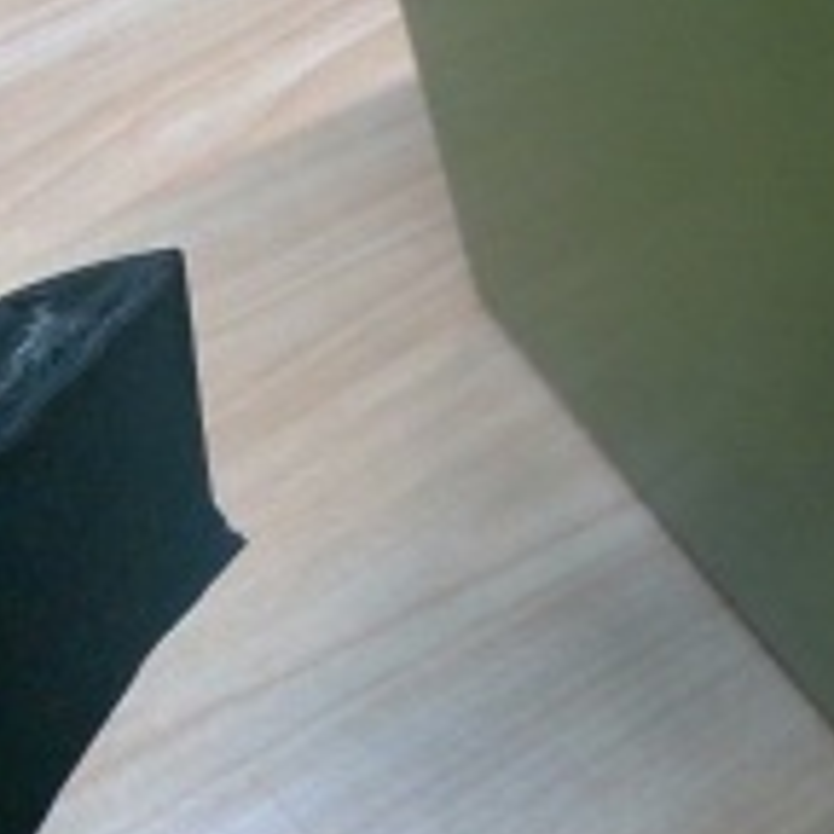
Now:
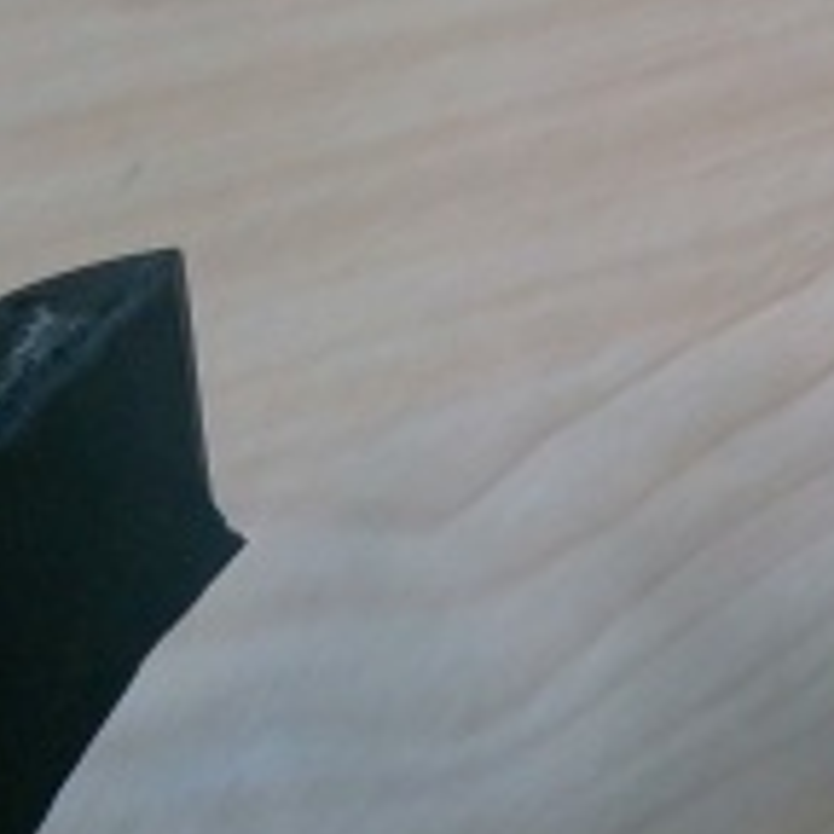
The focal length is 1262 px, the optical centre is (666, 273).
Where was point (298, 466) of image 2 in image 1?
out of view
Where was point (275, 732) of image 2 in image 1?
out of view
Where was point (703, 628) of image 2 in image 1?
out of view
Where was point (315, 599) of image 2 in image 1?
out of view
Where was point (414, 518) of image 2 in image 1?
out of view
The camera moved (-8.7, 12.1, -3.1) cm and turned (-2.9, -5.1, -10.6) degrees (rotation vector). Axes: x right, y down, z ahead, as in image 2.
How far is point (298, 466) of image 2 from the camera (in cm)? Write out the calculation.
In image 1: out of view, so can't triangulate
Depth by eye ≈ 15.5 cm
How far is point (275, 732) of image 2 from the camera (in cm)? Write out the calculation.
In image 1: out of view, so can't triangulate
Depth by eye ≈ 13.6 cm
